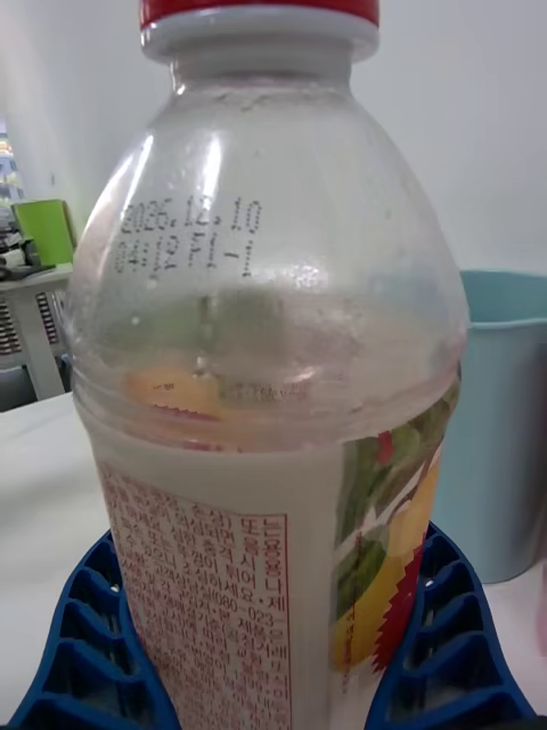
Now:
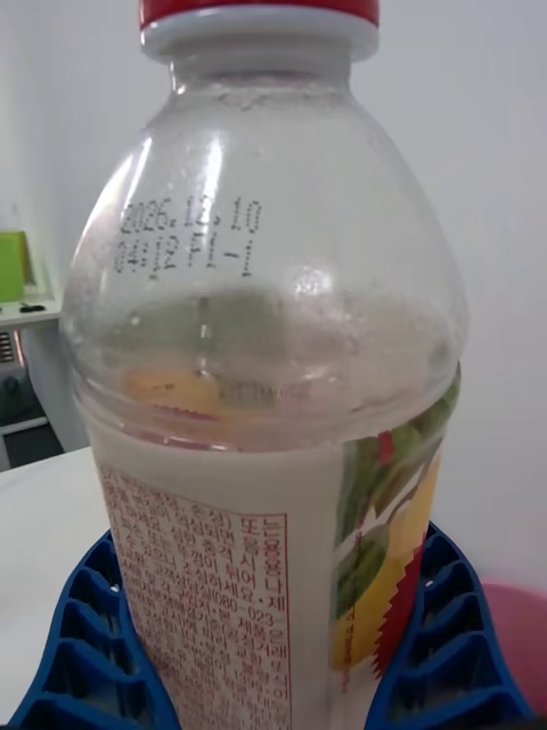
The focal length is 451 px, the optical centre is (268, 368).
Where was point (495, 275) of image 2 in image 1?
out of view
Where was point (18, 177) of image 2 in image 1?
[59, 138]
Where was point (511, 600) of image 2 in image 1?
out of view
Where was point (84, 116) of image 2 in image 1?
[133, 37]
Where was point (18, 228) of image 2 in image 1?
[58, 197]
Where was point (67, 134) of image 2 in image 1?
[114, 65]
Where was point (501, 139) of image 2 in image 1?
out of view
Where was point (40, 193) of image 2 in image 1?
[84, 145]
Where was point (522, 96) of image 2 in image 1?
out of view
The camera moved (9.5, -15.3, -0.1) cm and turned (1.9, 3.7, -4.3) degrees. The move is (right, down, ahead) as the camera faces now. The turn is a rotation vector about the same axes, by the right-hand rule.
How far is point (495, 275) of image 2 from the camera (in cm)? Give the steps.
In image 1: out of view, so can't triangulate
Depth by eye ≈ 27.7 cm
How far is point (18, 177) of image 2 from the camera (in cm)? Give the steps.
In image 1: (59, 138)
Lens distortion: small
With the camera's turn undone = (59, 138) rotated by (-1.9, -3.7, 4.3) degrees = (44, 133)
Disparity in y = 133 - 177 = -44 px
Pixels from centre = 133 - 368 = -235 px
Depth = (focal length · move down - pixels from centre · move ahead) / disparity = (451 · (-15.3) - (-235) · (-0.1)) / (-44) = (-6900.3 - 23.5) / (-44) = -6923.8 / (-44) = 157.4 cm
